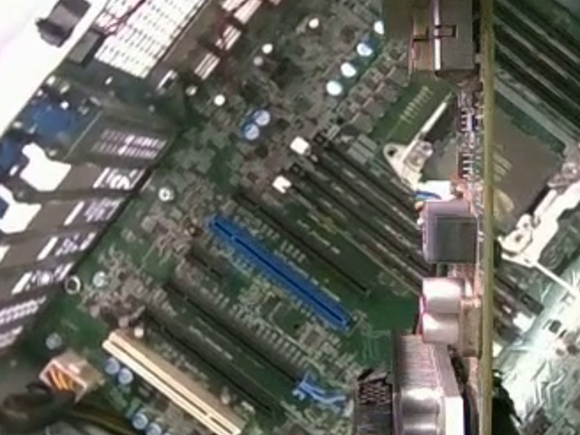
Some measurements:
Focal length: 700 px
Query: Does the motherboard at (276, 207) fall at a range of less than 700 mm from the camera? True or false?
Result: true
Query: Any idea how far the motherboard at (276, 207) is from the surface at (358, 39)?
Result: 101 mm
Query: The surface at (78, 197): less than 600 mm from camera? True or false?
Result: true
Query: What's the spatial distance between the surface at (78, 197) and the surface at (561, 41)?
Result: 254 mm
